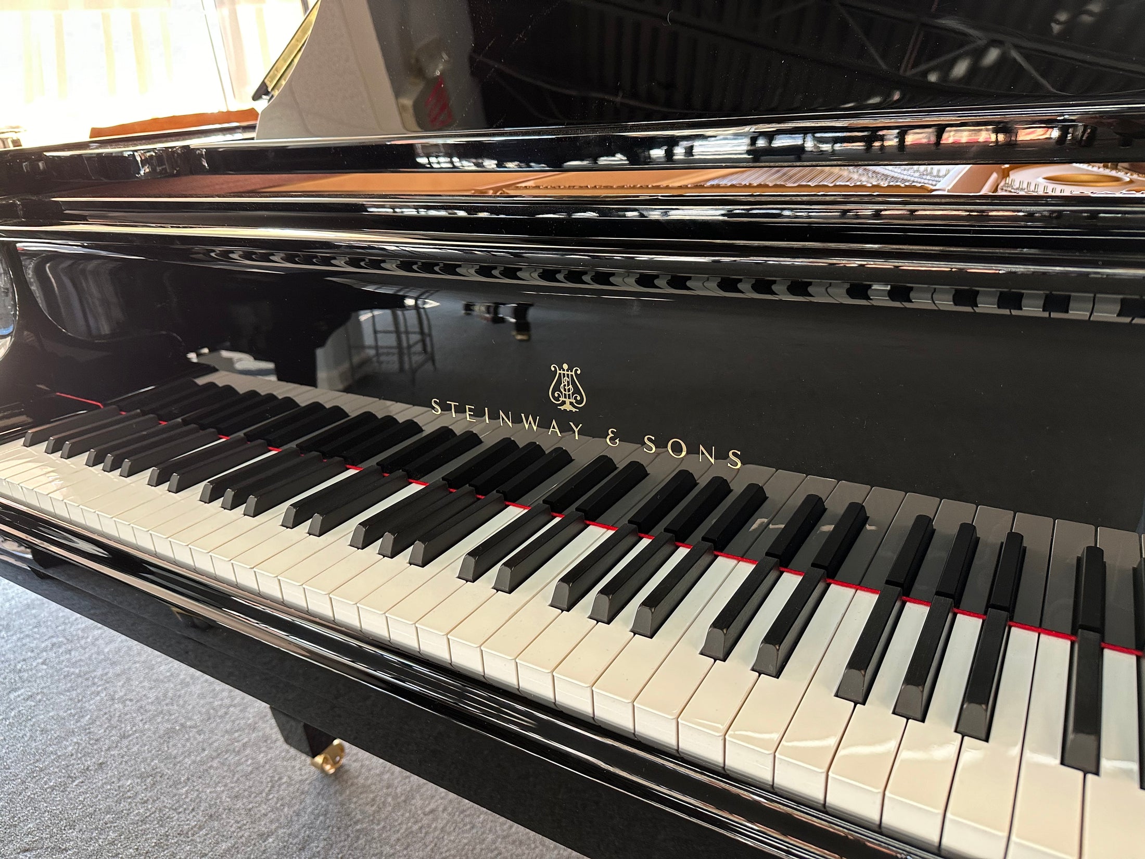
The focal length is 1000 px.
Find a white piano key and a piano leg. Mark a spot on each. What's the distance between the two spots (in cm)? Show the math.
White piano key: pixel (931, 748), depth: about 54.1 cm
Piano leg: pixel (310, 742), depth: about 107.6 cm
Offset across the image: about 50.1 cm
Depth offset = 107.6 - 54.1 = 53.5 cm
Total distance = sqrt(offset across the image^2 + depth offset^2) = sqrt(50.1^2 + 53.5^2) = 73.3 cm
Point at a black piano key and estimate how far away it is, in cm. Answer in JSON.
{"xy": [1083, 705], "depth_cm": 53.8}
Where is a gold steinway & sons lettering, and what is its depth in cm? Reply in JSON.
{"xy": [576, 431], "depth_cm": 74.2}
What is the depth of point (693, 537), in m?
0.695
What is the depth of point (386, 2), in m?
0.973
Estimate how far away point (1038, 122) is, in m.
0.575
